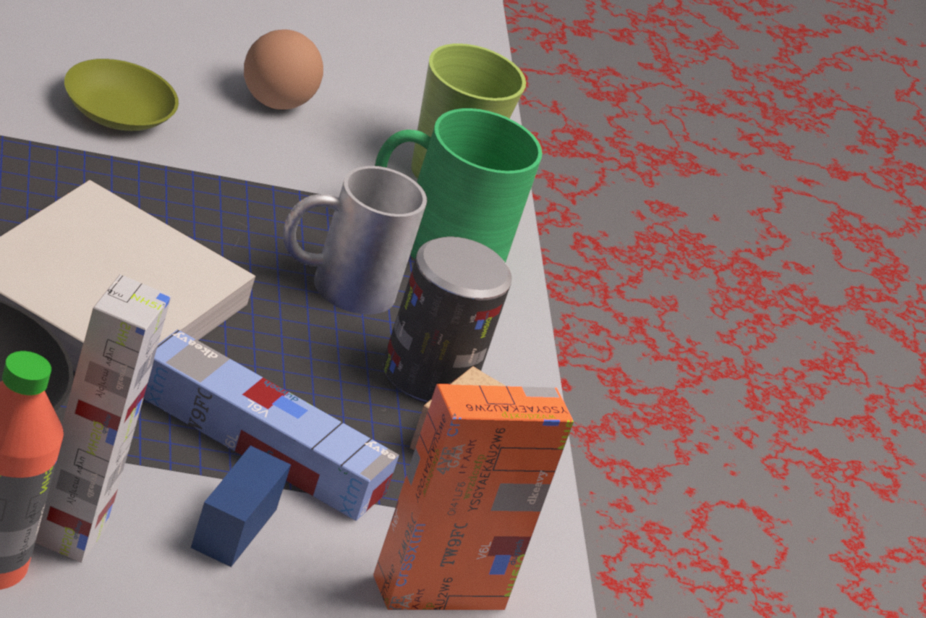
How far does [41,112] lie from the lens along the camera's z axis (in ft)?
9.506

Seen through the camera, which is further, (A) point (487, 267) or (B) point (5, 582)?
(A) point (487, 267)

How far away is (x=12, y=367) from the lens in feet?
7.664

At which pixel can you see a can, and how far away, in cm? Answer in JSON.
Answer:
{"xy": [445, 315], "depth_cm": 266.8}

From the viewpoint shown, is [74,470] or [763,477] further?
[763,477]

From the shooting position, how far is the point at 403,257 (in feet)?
9.099

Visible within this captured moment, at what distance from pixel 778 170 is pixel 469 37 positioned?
1.527 m

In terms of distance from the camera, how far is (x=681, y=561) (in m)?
3.918

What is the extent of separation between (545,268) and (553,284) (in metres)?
0.033

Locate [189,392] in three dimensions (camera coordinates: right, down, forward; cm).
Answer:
(-19.9, 6.1, 260.3)

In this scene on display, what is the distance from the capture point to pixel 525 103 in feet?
15.142

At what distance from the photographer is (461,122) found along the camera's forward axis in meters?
2.876

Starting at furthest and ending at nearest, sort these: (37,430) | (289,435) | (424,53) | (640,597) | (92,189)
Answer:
(640,597) → (424,53) → (92,189) → (289,435) → (37,430)

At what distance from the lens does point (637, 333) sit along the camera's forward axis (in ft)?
13.961

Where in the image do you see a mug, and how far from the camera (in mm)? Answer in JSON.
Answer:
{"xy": [362, 238], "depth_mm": 2750}

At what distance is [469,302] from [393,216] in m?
0.117

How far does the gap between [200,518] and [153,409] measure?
0.509 feet

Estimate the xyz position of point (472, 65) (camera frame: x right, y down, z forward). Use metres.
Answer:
(0.007, -0.202, 2.969)

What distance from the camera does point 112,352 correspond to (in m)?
2.363
